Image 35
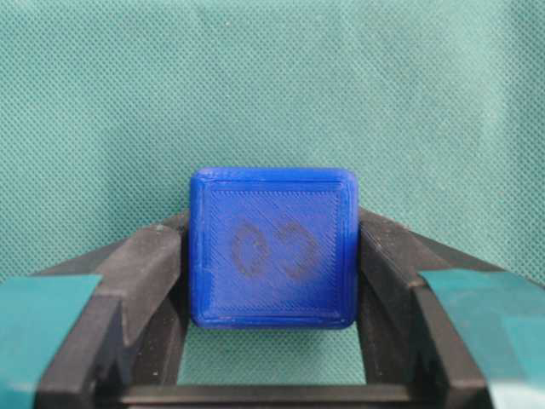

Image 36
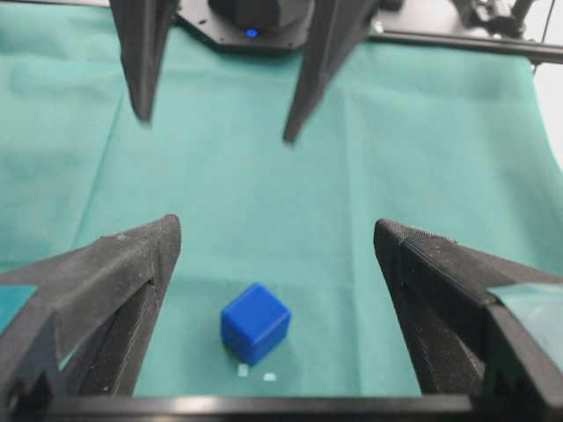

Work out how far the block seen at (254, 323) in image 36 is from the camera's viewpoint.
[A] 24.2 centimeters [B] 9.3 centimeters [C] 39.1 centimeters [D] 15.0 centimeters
[C] 39.1 centimeters
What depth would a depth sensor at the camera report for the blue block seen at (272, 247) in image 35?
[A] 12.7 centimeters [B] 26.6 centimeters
[A] 12.7 centimeters
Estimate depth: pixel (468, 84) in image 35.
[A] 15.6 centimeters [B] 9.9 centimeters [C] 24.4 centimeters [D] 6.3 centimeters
[A] 15.6 centimeters
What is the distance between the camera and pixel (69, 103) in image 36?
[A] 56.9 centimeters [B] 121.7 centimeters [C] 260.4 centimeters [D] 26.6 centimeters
[A] 56.9 centimeters
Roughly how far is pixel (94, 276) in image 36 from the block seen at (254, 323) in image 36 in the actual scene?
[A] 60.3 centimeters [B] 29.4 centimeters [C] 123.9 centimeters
[B] 29.4 centimeters
